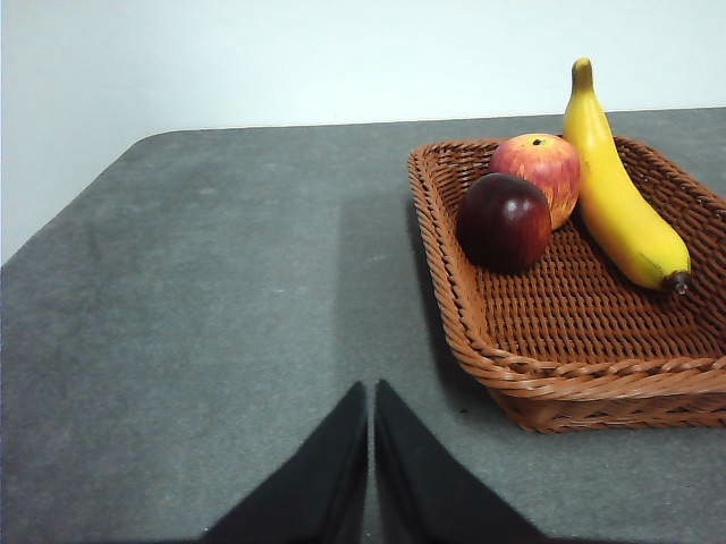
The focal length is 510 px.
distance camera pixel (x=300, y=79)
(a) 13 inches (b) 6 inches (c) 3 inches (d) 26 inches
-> (d) 26 inches
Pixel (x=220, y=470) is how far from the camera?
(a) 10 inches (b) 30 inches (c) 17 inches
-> (a) 10 inches
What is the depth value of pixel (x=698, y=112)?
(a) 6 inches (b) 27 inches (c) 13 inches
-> (b) 27 inches
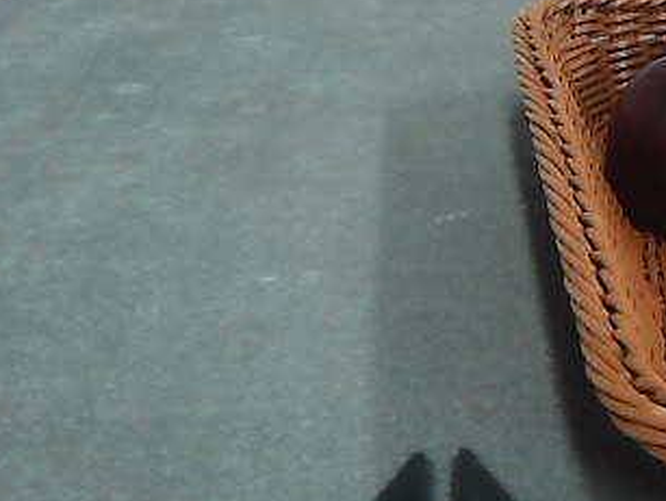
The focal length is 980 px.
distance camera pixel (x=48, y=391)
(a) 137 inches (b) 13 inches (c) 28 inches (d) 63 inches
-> (b) 13 inches
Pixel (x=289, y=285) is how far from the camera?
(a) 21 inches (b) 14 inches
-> (b) 14 inches
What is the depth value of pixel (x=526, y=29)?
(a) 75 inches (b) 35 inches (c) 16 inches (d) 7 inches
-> (c) 16 inches
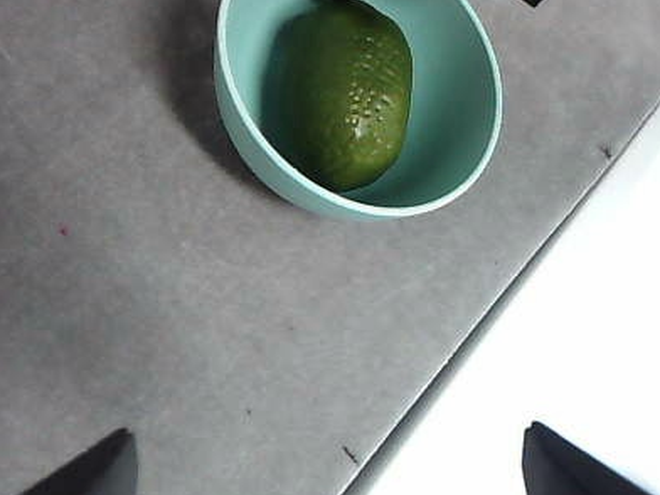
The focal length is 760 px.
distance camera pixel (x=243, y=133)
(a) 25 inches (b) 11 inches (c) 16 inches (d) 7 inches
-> (b) 11 inches
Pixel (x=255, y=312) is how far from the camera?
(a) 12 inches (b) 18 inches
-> (a) 12 inches
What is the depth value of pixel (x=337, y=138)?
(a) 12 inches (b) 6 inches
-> (a) 12 inches
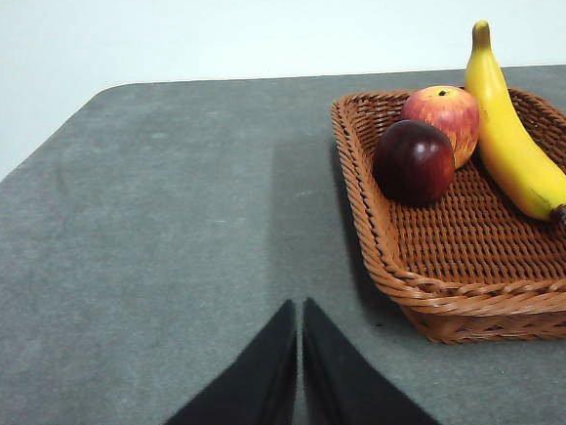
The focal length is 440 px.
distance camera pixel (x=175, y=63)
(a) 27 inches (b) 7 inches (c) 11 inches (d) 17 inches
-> (a) 27 inches
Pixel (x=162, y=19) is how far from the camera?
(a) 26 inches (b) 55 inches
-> (a) 26 inches
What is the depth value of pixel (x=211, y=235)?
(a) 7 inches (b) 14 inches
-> (b) 14 inches
